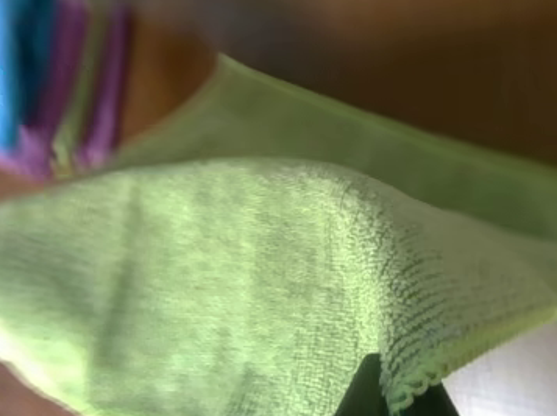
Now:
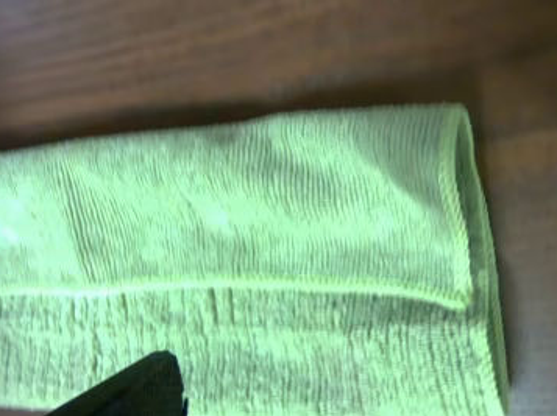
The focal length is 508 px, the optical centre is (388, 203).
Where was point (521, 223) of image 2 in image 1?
out of view
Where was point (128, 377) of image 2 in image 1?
on the gripper
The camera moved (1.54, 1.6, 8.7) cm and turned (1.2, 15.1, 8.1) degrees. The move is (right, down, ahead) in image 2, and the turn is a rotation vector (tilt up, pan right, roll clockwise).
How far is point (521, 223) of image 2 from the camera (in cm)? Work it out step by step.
Match in image 1: out of view, so can't triangulate
Depth ≈ 17.5 cm
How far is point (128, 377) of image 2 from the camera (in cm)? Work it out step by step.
Match in image 1: it moves with the camera, so can't triangulate
Depth ≈ 8.1 cm
